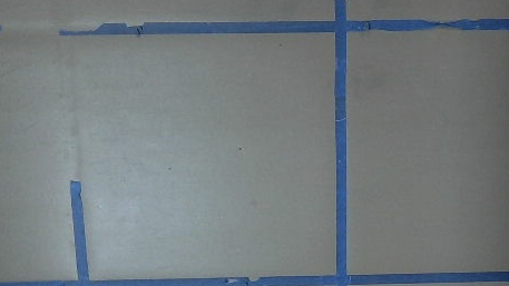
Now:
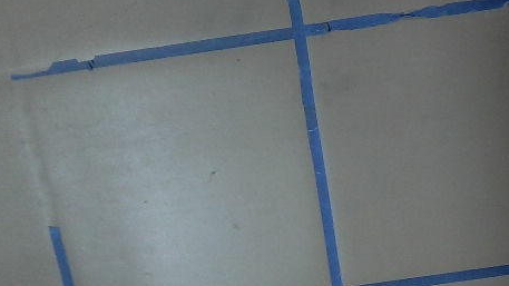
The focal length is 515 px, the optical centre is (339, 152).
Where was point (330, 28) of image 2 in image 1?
[370, 27]
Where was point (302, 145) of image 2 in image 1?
[328, 133]
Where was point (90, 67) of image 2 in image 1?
[138, 33]
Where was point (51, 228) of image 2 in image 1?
[73, 182]
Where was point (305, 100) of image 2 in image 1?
[337, 91]
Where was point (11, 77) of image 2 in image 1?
[59, 32]
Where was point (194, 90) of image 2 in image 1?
[233, 67]
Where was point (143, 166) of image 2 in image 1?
[173, 133]
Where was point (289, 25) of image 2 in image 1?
[332, 18]
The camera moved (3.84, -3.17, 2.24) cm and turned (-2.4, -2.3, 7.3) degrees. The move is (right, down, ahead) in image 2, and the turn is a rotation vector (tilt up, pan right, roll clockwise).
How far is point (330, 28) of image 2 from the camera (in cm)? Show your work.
In image 1: (370, 27)
Lens distortion: small
With the camera's turn undone = (370, 27) rotated by (2.4, 2.3, -7.3) degrees = (373, -1)
Disparity in x = 373 - 330 = 43 px
Pixels from centre = 373 - 339 = 34 px
Depth = (focal length * move right - pixels from centre * move ahead) / disparity = (515 * 3.84 - 34 * 2.24) / 43 = (1977.6 - 76.16) / 43 = 1901.44 / 43 = 44.2 cm
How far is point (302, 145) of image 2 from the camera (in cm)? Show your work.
In image 1: (328, 133)
Lens distortion: small
With the camera's turn undone = (328, 133) rotated by (2.4, 2.3, -7.3) degrees = (345, 112)
Disparity in x = 345 - 302 = 43 px
Pixels from centre = 345 - 339 = 6 px
Depth = (focal length * move right - pixels from centre * move ahead) / disparity = (515 * 3.84 - 6 * 2.24) / 43 = (1977.6 - 13.44) / 43 = 1964.16 / 43 = 45.7 cm
